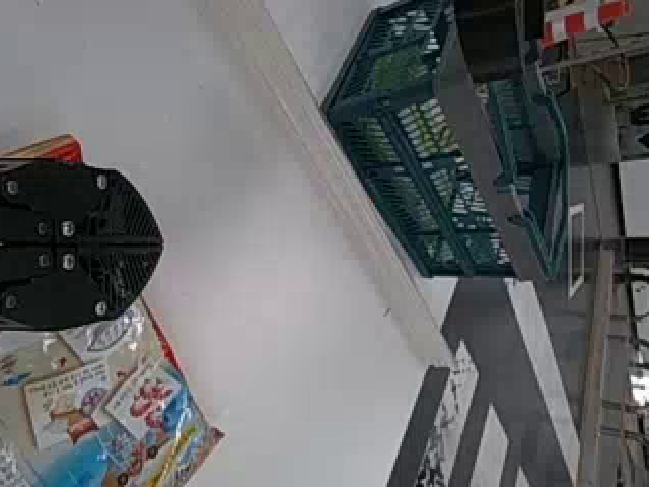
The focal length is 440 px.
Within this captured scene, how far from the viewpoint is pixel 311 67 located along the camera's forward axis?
0.437 metres

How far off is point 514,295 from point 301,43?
357.1 centimetres

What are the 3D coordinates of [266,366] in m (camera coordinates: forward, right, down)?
(0.379, -0.051, 0.106)

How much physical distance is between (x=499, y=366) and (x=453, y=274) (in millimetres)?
3023

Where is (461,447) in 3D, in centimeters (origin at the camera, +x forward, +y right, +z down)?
(269.4, 81.4, 122.2)

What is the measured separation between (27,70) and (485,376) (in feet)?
10.599

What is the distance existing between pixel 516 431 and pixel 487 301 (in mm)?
1240

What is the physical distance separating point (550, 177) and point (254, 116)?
42.0 cm

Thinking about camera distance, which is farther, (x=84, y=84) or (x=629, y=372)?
(x=629, y=372)

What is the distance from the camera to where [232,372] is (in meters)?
0.349

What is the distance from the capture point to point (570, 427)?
5300 millimetres

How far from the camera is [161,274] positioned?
30.0 centimetres

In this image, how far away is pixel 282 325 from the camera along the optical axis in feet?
1.301

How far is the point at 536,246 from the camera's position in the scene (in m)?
0.486

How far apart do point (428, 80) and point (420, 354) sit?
368 millimetres

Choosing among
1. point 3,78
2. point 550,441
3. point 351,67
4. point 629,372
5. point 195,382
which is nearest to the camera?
point 3,78

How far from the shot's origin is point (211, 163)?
33.8 centimetres

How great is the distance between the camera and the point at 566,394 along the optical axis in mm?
5147

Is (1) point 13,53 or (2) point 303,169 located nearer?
(1) point 13,53

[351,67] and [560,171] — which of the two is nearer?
[351,67]

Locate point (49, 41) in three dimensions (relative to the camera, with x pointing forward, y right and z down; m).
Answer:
(0.246, -0.162, -0.119)

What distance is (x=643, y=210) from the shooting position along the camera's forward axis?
28.697 feet

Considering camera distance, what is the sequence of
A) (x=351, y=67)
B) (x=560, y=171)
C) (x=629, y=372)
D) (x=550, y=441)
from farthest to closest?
(x=629, y=372), (x=550, y=441), (x=560, y=171), (x=351, y=67)
